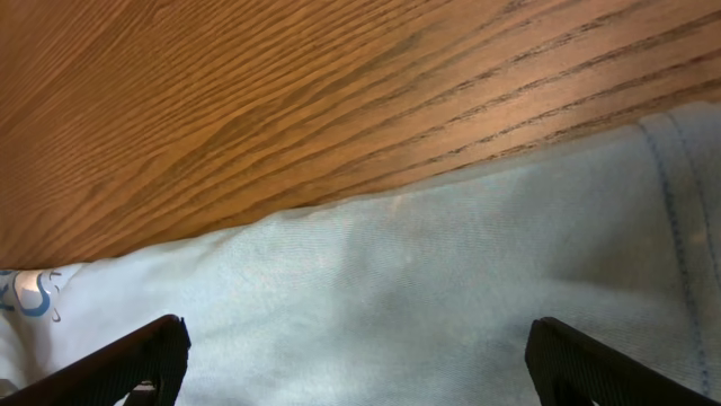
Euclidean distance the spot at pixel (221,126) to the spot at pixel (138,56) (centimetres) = 9
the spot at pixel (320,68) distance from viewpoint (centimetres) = 17
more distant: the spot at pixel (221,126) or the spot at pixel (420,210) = spot at pixel (221,126)
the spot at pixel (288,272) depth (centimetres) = 18
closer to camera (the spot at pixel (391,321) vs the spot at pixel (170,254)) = spot at pixel (391,321)
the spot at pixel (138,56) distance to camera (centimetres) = 24
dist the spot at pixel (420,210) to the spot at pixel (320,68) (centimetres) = 8
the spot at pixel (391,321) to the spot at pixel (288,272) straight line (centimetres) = 6
